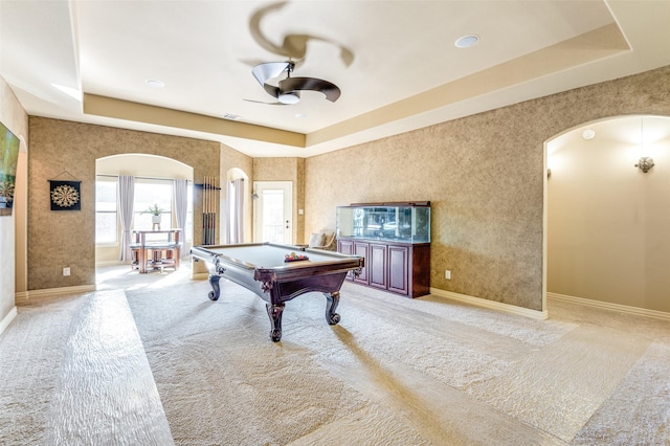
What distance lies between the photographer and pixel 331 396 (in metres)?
2.25

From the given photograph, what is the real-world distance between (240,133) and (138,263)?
378 cm

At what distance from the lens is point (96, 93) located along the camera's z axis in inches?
183

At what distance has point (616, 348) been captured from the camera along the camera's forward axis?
3.09 m

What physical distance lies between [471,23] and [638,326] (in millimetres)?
3777

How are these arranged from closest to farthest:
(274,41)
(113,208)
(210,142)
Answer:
(274,41), (210,142), (113,208)

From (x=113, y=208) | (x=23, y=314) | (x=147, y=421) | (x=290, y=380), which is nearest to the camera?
(x=147, y=421)

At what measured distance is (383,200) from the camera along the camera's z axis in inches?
235

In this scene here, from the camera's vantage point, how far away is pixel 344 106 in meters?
5.12

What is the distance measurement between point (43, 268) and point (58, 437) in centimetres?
417

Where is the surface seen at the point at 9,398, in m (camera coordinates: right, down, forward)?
(-2.19, 1.18, 2.21)

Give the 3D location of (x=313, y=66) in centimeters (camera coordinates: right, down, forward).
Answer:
(-24, -178, 375)

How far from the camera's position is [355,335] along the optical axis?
3.37 meters

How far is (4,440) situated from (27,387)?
66 cm

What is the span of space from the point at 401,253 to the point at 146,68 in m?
4.11

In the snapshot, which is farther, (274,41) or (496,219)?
(496,219)

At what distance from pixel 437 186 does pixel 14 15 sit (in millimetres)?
4835

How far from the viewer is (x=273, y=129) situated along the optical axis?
6434 millimetres

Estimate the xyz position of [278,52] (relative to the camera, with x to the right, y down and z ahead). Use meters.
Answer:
(-0.58, -1.77, 3.43)

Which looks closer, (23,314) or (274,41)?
(274,41)

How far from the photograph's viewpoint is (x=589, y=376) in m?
2.55

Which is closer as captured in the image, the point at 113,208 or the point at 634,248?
the point at 634,248

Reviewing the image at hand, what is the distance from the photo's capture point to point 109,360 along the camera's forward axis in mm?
2785
